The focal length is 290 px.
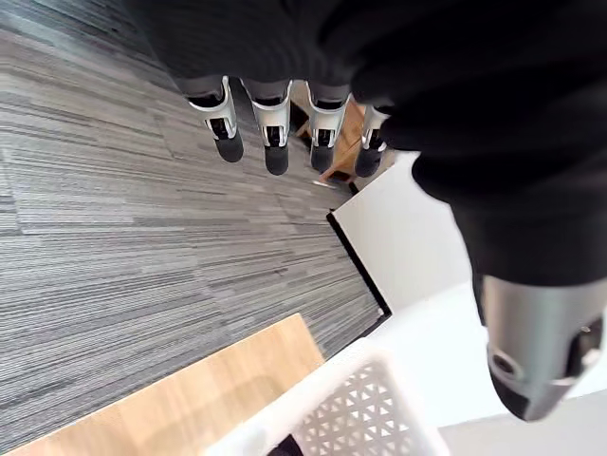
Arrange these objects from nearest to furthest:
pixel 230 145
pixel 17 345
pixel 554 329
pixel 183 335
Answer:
1. pixel 554 329
2. pixel 230 145
3. pixel 17 345
4. pixel 183 335

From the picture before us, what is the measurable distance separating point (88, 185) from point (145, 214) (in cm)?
14.0

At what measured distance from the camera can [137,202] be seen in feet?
2.543

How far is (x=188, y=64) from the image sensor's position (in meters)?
0.073

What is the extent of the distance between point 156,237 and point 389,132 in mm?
816

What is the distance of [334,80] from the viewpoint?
69 millimetres

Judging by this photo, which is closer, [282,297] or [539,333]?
[539,333]

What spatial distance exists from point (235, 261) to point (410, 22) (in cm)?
89.1

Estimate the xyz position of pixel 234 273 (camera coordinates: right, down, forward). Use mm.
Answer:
(-230, 109, 865)

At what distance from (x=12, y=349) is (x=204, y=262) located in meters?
0.416

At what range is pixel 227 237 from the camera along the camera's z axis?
0.918m

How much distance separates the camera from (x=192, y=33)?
2.41 inches

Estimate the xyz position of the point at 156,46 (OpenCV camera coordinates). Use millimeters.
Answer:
(-37, -46, 68)

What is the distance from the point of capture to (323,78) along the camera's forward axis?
2.75 inches

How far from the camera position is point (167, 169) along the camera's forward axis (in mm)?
904

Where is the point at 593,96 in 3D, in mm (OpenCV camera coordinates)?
(38, -19, 37)

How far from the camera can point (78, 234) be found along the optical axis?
628 millimetres

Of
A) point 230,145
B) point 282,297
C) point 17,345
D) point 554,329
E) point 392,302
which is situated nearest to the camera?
point 554,329

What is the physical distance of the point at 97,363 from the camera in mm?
529

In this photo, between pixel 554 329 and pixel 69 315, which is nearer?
pixel 554 329

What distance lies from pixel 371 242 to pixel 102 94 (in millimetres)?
1180

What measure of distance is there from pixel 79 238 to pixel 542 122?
0.795 metres

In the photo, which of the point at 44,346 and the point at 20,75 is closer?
the point at 44,346
